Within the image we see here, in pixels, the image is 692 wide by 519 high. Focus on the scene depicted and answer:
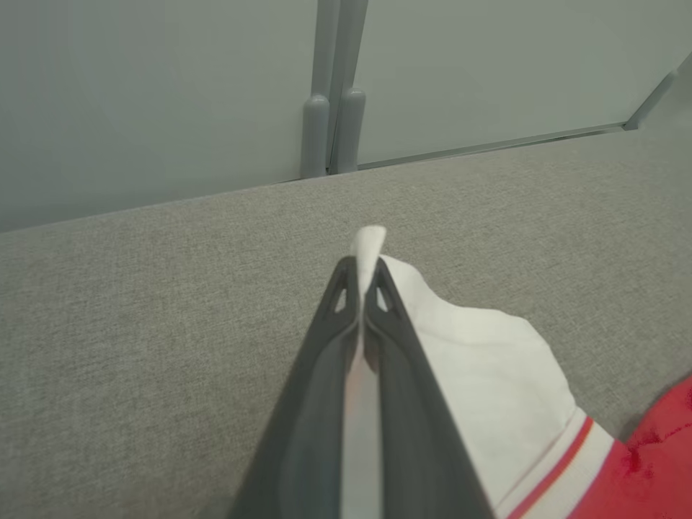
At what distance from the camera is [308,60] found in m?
0.41

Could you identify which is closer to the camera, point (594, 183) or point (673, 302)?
point (673, 302)

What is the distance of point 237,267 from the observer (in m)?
0.17

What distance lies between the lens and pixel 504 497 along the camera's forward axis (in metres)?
0.12

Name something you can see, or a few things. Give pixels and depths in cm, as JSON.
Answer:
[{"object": "white sleeve", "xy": [494, 375], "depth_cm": 14.8}]

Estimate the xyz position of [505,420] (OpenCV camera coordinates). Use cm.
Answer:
(6.3, 6.3, 13.8)

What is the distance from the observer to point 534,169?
0.863ft

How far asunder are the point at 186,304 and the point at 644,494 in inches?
7.76

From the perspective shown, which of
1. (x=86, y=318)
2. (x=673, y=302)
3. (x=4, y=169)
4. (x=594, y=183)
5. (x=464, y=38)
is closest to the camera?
(x=86, y=318)

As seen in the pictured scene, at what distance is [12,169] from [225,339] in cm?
39.9

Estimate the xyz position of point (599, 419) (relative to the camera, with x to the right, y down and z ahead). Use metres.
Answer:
(0.108, 0.068, 0.147)

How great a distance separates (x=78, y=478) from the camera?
0.11m

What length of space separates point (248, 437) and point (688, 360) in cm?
21.9

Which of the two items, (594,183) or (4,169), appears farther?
(4,169)

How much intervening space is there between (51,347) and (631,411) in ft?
0.81

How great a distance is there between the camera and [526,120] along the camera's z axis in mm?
692

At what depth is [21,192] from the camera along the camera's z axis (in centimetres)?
39.1

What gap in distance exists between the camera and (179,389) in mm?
134
